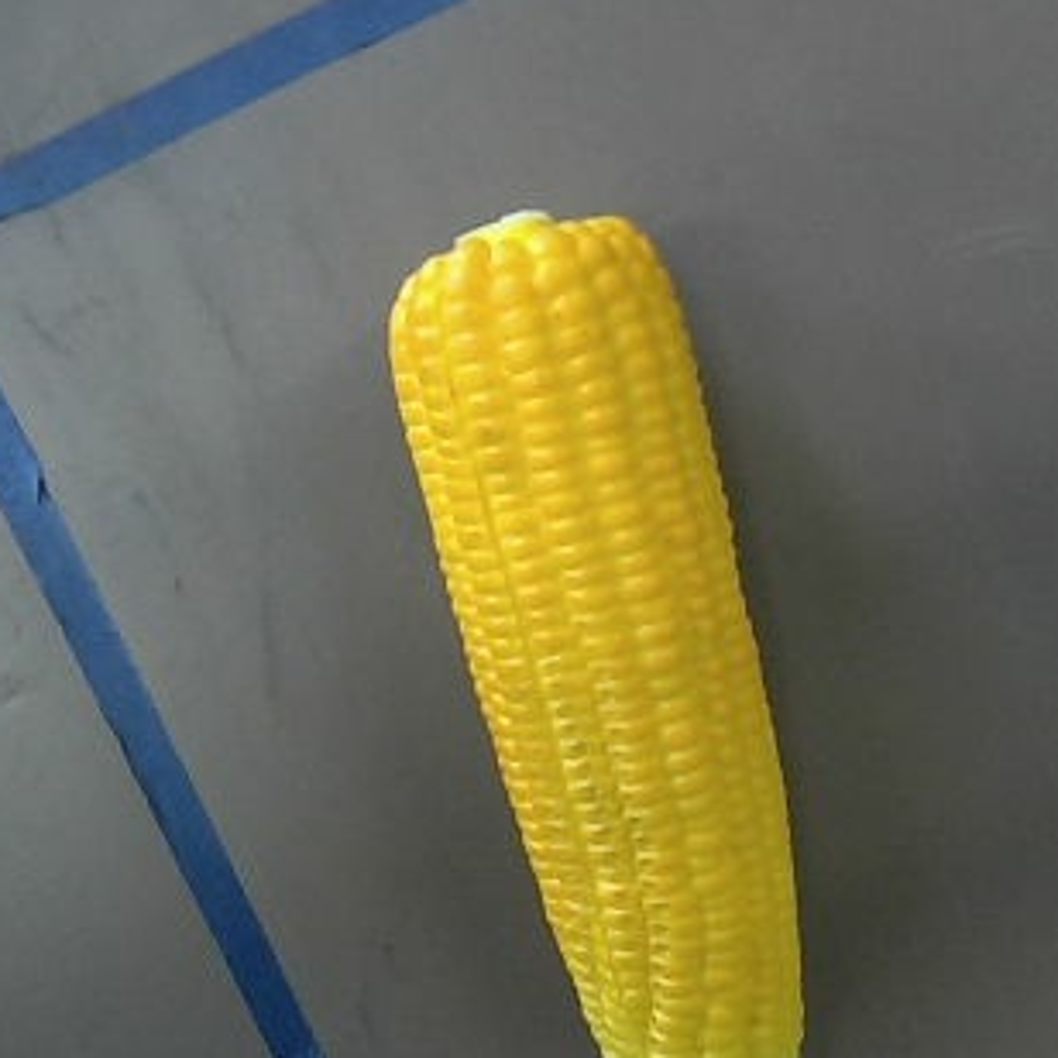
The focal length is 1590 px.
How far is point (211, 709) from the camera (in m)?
0.309
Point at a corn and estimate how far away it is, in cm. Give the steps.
Pixel: (537, 338)
Edge pixels: (496, 751), (760, 685)
Size in the image = sqrt((760 - 496)^2 + (751 - 685)^2) = 272 px
Physical size ≈ 4.6 cm
Distance = focal length * physical size / size in the image = 1590 * 4.6 / 272 = 26.9 cm
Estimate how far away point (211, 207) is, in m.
0.291
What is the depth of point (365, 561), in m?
0.303
